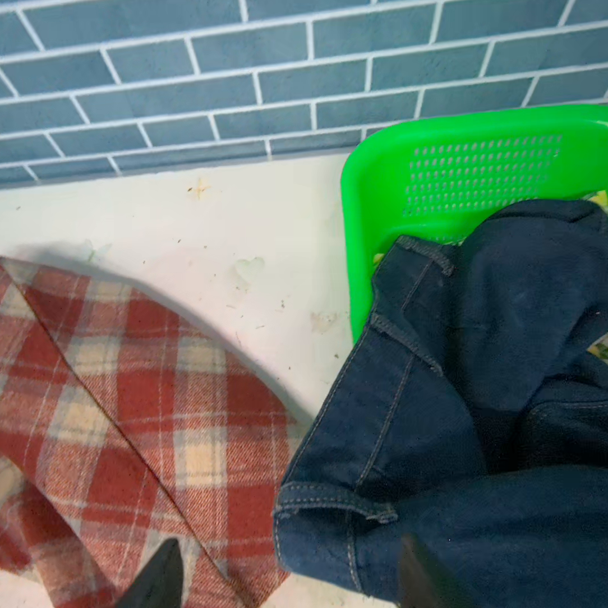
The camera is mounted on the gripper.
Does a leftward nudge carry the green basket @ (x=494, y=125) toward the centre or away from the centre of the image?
Toward the centre
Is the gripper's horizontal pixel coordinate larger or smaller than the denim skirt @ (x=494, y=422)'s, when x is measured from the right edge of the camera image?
Larger
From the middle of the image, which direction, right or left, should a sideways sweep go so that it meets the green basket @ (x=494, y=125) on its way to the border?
Right
